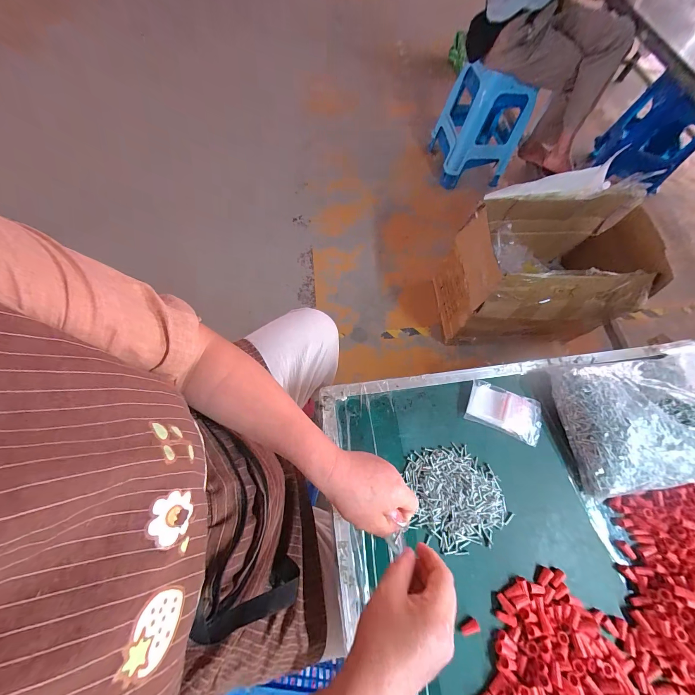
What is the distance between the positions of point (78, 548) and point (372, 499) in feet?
0.767

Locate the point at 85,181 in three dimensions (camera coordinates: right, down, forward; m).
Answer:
(-1.035, -0.658, 1.154)

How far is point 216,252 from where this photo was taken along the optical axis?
1616 millimetres

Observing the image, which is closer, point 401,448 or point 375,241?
point 401,448

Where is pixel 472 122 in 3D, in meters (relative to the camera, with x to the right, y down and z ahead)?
(0.685, -1.237, 1.606)

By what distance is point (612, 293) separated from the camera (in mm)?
1026

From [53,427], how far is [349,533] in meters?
0.361

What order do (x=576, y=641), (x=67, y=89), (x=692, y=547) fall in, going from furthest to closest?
(x=67, y=89) → (x=692, y=547) → (x=576, y=641)

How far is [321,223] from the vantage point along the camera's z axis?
5.633ft

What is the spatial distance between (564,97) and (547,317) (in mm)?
1140

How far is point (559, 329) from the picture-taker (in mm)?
1199

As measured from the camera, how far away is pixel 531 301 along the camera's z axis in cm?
99.6

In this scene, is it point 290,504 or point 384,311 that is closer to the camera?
point 290,504

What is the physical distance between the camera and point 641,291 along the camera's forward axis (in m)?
1.041

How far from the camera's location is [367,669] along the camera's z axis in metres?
0.226

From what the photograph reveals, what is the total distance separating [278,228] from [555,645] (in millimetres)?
1657

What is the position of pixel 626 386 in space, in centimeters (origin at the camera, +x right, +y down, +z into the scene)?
(44.4, 6.2, 46.4)

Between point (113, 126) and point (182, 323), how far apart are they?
1092 mm

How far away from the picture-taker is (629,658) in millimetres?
365

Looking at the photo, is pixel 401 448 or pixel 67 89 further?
pixel 67 89

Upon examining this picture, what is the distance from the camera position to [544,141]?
61.51 inches

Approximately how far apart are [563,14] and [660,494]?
72.66 inches

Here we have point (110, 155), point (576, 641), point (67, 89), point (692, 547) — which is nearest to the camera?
point (576, 641)
